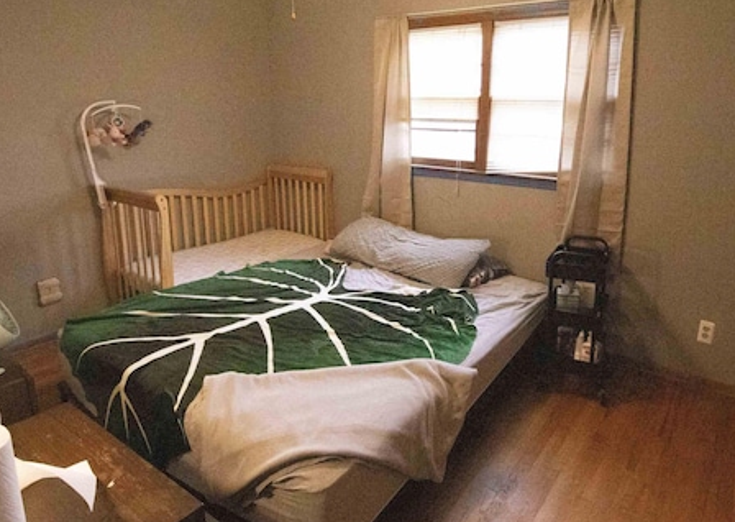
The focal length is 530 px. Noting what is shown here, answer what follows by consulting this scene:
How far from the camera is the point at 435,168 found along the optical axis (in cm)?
344

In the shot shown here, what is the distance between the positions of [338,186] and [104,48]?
1718 millimetres

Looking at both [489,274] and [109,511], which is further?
[489,274]

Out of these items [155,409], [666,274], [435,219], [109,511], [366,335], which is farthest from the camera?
[435,219]

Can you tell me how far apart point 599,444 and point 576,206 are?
1.23 meters

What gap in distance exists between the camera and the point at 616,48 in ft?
8.73

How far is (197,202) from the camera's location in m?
3.81

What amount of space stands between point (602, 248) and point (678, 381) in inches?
31.6

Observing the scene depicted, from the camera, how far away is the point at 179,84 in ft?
11.9

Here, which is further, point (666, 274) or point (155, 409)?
point (666, 274)

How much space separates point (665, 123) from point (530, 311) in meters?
1.14

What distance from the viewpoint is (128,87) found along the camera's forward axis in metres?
3.37

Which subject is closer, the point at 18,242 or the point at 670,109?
the point at 670,109

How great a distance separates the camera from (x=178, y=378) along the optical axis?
6.26 ft

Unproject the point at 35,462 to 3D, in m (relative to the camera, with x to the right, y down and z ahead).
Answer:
(-0.77, 0.46, 1.24)

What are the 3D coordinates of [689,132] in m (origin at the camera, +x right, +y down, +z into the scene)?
(1.56, -0.62, 2.55)

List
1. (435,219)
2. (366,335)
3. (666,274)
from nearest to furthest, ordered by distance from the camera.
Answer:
(366,335) < (666,274) < (435,219)

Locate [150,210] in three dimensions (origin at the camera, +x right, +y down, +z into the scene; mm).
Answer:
(-1231, -283, 3034)

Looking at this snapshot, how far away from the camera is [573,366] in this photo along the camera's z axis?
2.79 meters

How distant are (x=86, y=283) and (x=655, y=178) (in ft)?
11.1

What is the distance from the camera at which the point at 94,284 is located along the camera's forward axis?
346 centimetres

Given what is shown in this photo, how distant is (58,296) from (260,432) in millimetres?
2305

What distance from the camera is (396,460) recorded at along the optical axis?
1.65m
